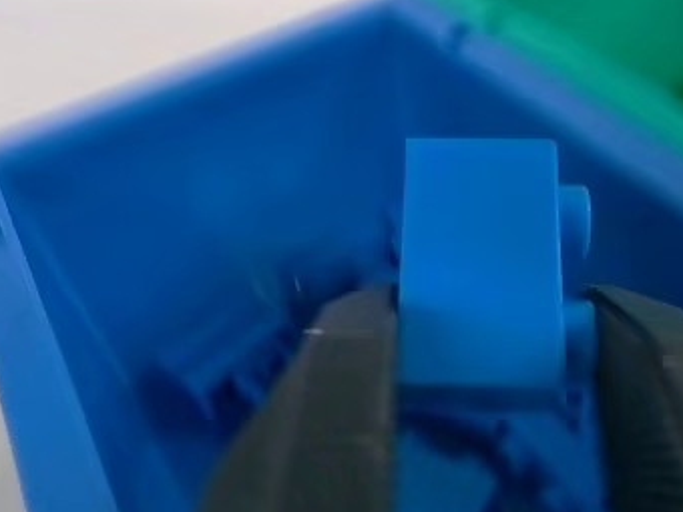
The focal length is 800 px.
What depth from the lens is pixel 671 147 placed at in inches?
5.55

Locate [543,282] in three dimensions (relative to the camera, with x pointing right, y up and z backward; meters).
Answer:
(0.024, -0.003, -0.091)

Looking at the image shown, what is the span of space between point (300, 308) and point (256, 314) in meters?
0.011

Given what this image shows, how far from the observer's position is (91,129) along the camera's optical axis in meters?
0.182

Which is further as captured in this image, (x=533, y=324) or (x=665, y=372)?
(x=533, y=324)

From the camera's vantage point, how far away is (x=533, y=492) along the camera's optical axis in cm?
16.2

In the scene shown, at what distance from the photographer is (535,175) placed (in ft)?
0.320

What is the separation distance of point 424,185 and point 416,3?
112 millimetres

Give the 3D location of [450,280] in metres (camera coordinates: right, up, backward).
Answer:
(0.013, -0.003, -0.093)

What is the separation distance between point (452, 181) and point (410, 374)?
0.99 inches

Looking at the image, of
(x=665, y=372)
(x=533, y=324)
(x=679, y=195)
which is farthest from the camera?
(x=679, y=195)

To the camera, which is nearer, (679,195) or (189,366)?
(679,195)

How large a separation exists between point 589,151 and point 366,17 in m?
0.073

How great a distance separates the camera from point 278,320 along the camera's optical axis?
0.205m

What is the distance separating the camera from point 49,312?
0.497 ft

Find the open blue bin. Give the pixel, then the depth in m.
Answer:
(19,282), 0.153 m

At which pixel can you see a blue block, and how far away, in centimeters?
[479,290], 9.2 centimeters

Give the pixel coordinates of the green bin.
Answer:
(679, 1)

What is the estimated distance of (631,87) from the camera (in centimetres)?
15.9

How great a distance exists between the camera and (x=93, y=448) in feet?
0.399
